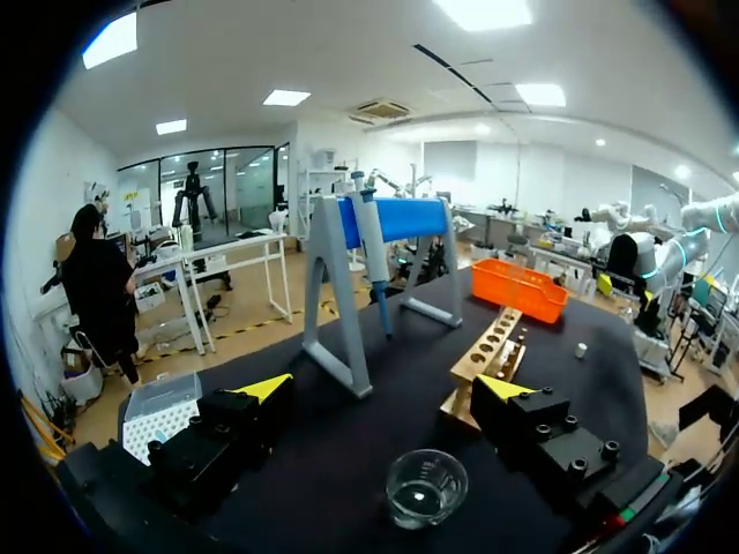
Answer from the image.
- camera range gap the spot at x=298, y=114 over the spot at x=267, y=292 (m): 0.98
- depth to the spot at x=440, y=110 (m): 3.33
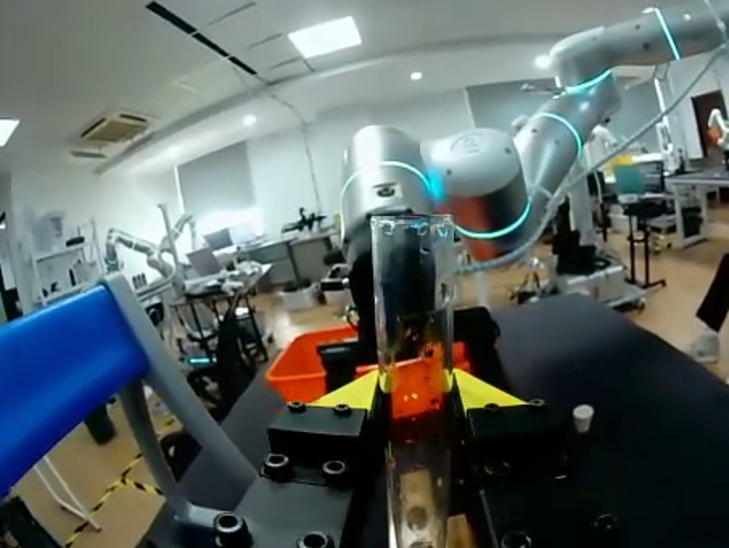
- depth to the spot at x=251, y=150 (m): 5.29
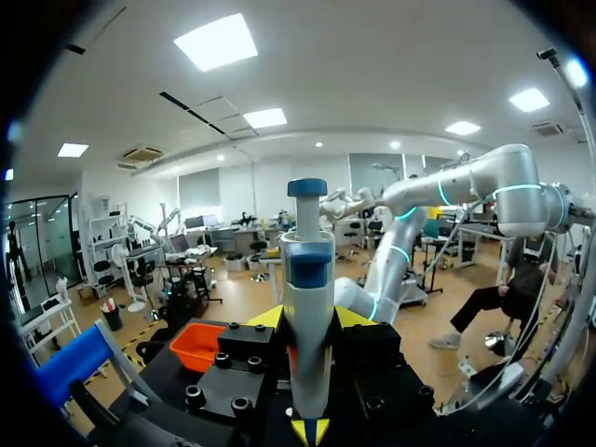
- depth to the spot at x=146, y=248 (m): 2.53
